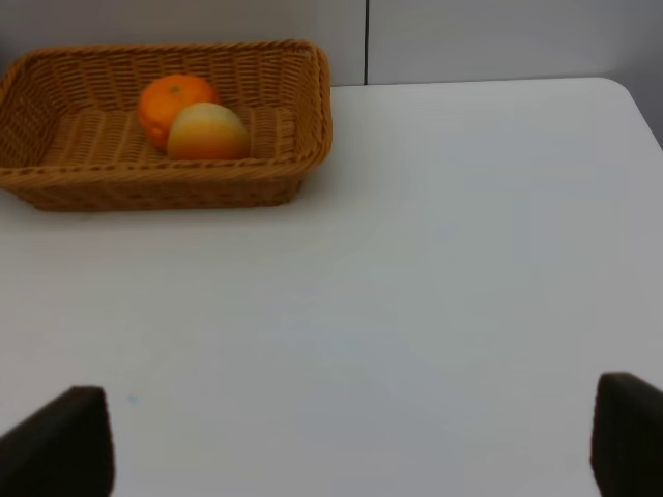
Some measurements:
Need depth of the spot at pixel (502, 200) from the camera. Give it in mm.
550
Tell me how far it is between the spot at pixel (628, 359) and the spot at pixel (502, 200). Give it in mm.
175
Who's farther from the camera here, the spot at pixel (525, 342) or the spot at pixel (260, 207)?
spot at pixel (260, 207)
